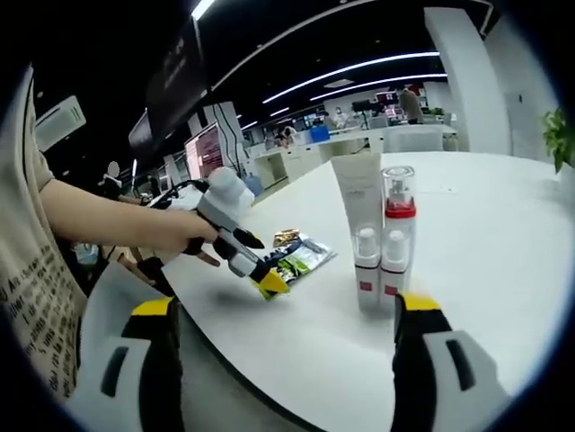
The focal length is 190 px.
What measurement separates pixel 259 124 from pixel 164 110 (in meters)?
4.841

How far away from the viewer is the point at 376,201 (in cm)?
20.0

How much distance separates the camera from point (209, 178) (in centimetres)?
23.8

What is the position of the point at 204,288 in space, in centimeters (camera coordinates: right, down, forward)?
(-17.7, 15.9, 36.0)

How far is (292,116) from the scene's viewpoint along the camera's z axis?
15.900 feet

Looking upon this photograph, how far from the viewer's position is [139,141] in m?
1.177

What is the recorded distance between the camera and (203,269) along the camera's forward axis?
43.1 cm

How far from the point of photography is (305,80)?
3.905 m

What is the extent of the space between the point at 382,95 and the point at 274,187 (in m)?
3.590

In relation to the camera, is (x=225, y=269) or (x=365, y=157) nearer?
(x=365, y=157)

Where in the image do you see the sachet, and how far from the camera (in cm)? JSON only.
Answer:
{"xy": [292, 259], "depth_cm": 36.5}

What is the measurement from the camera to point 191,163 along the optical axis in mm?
784

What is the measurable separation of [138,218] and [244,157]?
150.78 inches

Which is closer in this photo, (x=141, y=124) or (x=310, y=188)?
(x=310, y=188)

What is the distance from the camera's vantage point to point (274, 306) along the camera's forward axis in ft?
0.887

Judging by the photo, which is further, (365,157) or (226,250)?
(226,250)

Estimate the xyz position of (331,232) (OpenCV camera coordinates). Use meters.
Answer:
(0.104, 0.040, 0.416)

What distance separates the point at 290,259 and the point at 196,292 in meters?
0.220
